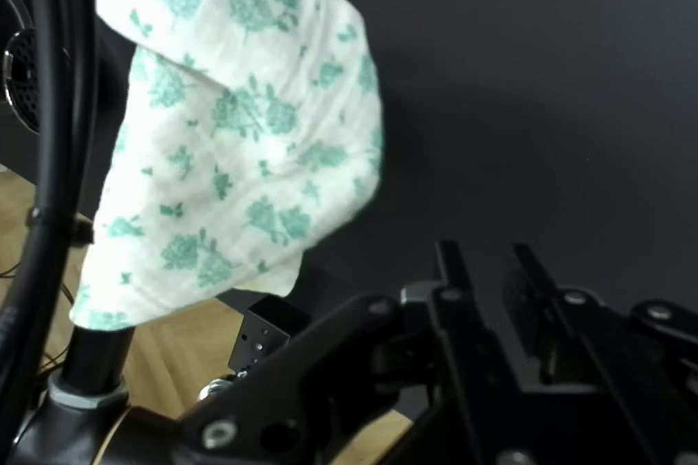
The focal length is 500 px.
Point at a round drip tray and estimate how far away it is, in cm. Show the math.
Pixel: (25, 93)
Opposite edges: (17, 31), (22, 123)
Apparent span = sqrt((22 - 17)**2 + (123 - 31)**2) = 92 px
True span ~ 7.8 cm
Distance = focal length * true span / apparent span = 500 * 7.8 / 92 = 42.4 cm
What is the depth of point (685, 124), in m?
0.305
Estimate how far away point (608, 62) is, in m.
0.311
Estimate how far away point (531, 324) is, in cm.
14.2
